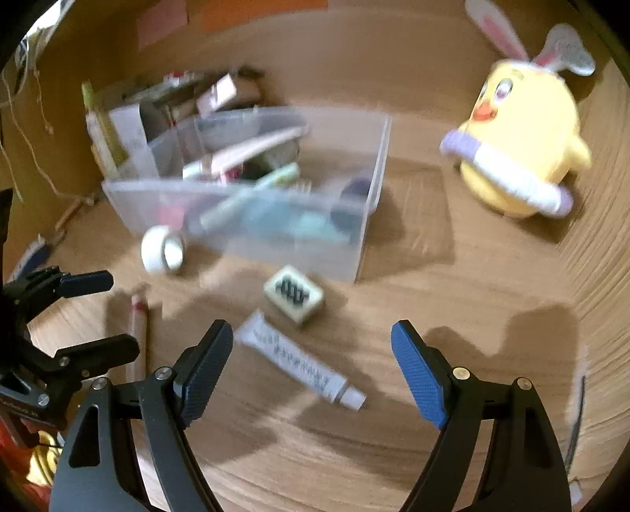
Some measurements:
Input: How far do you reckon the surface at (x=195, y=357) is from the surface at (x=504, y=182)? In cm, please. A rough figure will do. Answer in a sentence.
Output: A straight line from the surface at (x=195, y=357) to the surface at (x=504, y=182) would be 23 cm long.
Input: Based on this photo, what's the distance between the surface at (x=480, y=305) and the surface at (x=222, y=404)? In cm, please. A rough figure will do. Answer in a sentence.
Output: Going straight from the surface at (x=480, y=305) to the surface at (x=222, y=404) covers 19 cm.
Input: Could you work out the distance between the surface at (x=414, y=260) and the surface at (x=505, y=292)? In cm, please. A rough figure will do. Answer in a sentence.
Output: The straight-line distance between the surface at (x=414, y=260) and the surface at (x=505, y=292) is 9 cm.
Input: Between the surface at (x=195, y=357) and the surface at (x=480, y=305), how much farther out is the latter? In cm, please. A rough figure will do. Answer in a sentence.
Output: Behind the surface at (x=195, y=357), at a greater camera distance, sits the surface at (x=480, y=305), by 7 cm.
